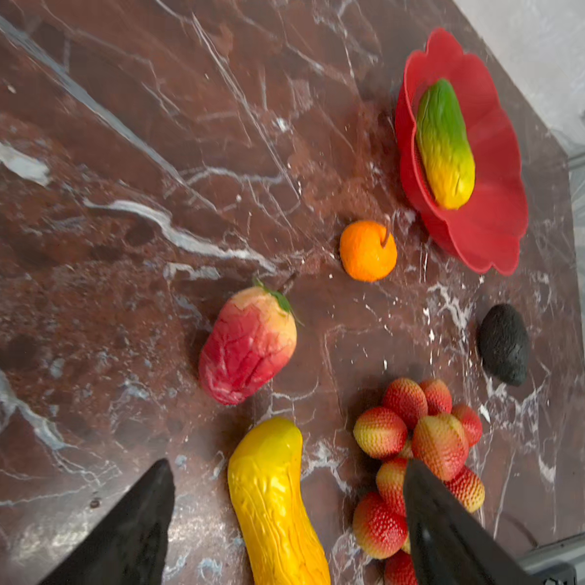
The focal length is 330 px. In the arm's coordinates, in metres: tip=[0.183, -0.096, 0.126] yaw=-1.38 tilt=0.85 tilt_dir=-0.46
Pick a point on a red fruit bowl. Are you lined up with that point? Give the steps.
Red fruit bowl: pixel (479, 232)
Going straight down, the gripper lands at: (164, 416)
Error right in the image ≈ 0.366 m
Error up in the image ≈ 0.172 m
Image right, in the arm's axes = (cos(yaw), sin(yaw)) = (cos(-1.38), sin(-1.38)) = (0.190, -0.982)
Image up, in the arm's axes = (-sin(yaw), cos(yaw)) = (0.982, 0.190)
Move = error right × image right + error up × image up = 0.366 × (0.190, -0.982) + 0.172 × (0.982, 0.190) = (0.238, -0.327) m
New position = tip + move = (0.183, -0.096) + (0.238, -0.327) = (0.421, -0.423) m
Distance to move = √(0.238² + (-0.327)²) = 0.404 m
Lined up (within 0.02 m)? 0.404 ≥ 0.02, so no
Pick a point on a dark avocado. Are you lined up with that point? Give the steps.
Dark avocado: pixel (502, 338)
Going straight down, the gripper lands at: (164, 416)
Error right in the image ≈ 0.368 m
Error up in the image ≈ 0.049 m
Image right, in the arm's axes = (cos(yaw), sin(yaw)) = (cos(-1.38), sin(-1.38)) = (0.190, -0.982)
Image up, in the arm's axes = (-sin(yaw), cos(yaw)) = (0.982, 0.190)
Move = error right × image right + error up × image up = 0.368 × (0.190, -0.982) + 0.049 × (0.982, 0.190) = (0.118, -0.352) m
New position = tip + move = (0.183, -0.096) + (0.118, -0.352) = (0.301, -0.448) m
Distance to move = √(0.118² + (-0.352)²) = 0.371 m
Lined up (within 0.02 m)? 0.371 ≥ 0.02, so no
